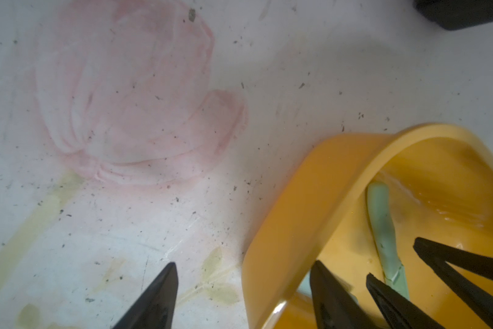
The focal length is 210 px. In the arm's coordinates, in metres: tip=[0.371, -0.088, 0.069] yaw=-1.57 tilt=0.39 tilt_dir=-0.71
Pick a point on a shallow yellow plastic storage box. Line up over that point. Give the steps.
Shallow yellow plastic storage box: at (457, 202)
Spot straight below the gripper: (225, 220)
Gap right in the image ≈ 0.188 m
Gap up in the image ≈ 0.002 m
Image right, in the arm's axes = (cos(yaw), sin(yaw)) = (cos(-1.57), sin(-1.57)) = (0.001, -1.000)
Image up, in the arm's axes = (-sin(yaw), cos(yaw)) = (1.000, 0.001)
Move = gap right · image right + gap up · image up = 0.188 · (0.001, -1.000) + 0.002 · (1.000, 0.001) = (0.002, -0.188) m
New position = tip + move = (0.371, -0.088) + (0.002, -0.188) = (0.373, -0.276) m
Distance to move = √(0.002² + (-0.188)²) = 0.188 m
Lined up before moving (within 0.02 m)? 0.188 ≥ 0.02, so no
